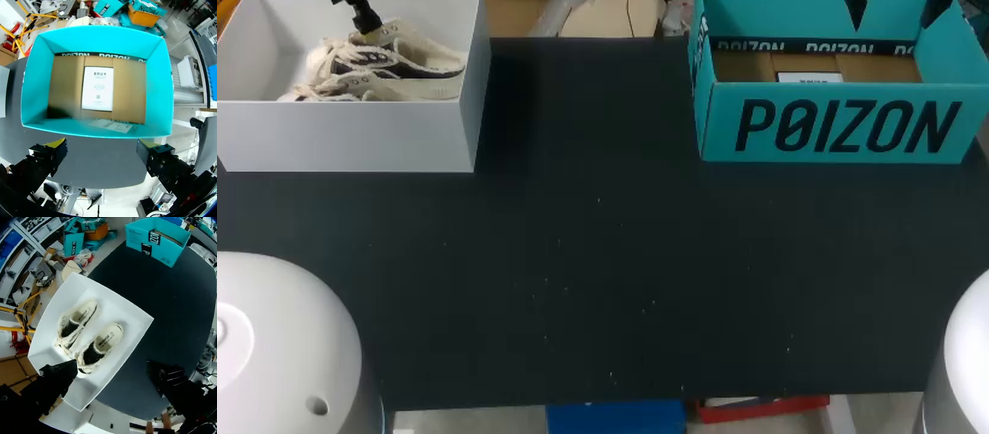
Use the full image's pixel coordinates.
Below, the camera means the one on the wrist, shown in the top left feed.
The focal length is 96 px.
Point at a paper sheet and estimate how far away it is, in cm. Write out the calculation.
Pixel: (98, 88)
Edge pixels: (82, 88), (113, 89)
Span in the image = sqrt((113 - 82)^2 + (89 - 88)^2) = 31 px
Actual span: about 11.3 cm
Distance = focal length * actual span / span in the image = 96 * 11.3 / 31 = 35.0 cm
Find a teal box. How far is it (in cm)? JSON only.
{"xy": [32, 90], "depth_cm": 23.4}
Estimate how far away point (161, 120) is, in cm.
24.2
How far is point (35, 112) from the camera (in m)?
0.251
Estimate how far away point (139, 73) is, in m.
0.341
